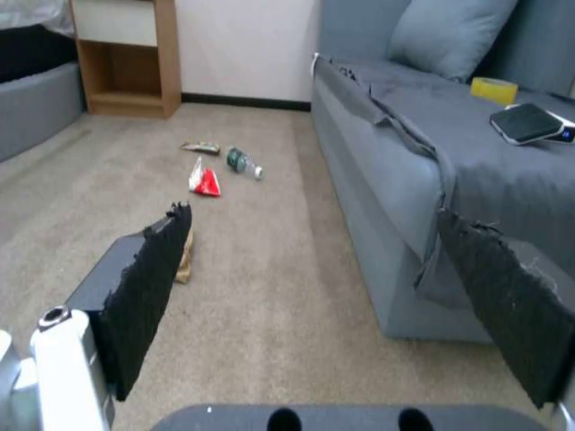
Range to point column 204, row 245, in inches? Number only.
31.4
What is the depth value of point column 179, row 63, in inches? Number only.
69.5
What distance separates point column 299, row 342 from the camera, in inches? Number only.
23.3
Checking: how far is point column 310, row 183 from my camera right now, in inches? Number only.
44.7
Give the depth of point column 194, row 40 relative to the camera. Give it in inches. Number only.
68.2
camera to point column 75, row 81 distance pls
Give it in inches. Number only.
55.6
